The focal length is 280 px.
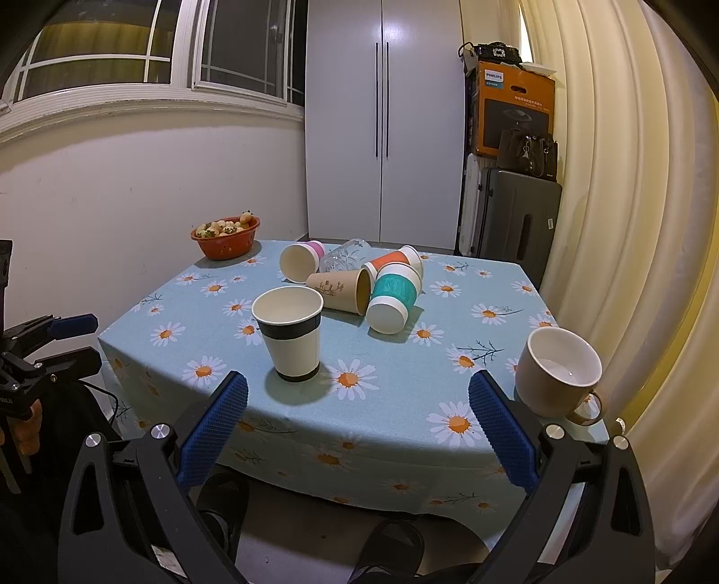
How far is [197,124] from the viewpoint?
2.459 feet

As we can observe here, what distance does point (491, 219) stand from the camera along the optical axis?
1.12 metres

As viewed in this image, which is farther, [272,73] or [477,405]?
[272,73]

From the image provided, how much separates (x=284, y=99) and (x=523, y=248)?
1.55m

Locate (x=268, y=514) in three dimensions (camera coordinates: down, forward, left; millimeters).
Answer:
(489, 461, 199)

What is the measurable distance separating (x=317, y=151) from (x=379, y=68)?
698 millimetres

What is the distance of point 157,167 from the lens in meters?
0.64

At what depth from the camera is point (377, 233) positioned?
1812mm

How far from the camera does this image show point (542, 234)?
106.2cm

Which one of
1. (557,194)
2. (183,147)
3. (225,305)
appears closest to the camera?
(225,305)

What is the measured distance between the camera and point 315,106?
1.45m

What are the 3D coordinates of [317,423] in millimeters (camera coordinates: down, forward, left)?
(125, 255, 38)

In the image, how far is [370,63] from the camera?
123.4cm

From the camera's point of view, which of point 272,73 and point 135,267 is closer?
point 135,267

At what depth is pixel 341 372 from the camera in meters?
0.32

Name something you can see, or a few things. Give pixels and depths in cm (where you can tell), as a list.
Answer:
- dark band (292, 332)
- suitcase (516, 220): 107.1 cm
- beige mug (560, 373)
- clear glass (343, 258)

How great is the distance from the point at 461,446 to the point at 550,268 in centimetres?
122.8

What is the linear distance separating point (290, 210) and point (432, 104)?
1.12 metres
